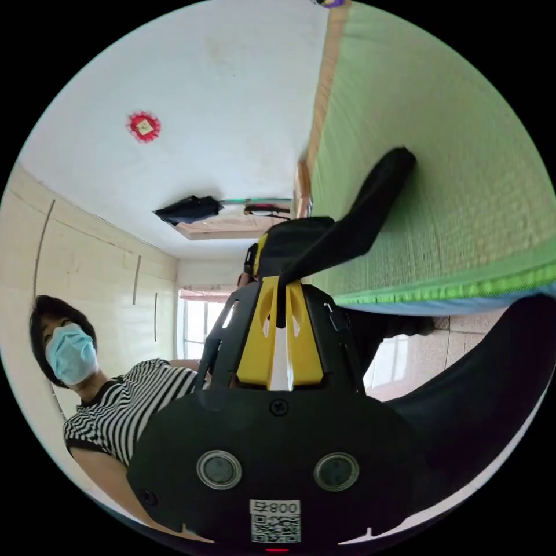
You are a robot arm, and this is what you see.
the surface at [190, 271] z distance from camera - 3858 mm
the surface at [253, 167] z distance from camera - 1157 mm
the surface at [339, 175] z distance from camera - 447 mm
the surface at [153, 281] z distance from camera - 3135 mm
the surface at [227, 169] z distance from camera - 1163 mm
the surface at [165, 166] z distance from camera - 985 mm
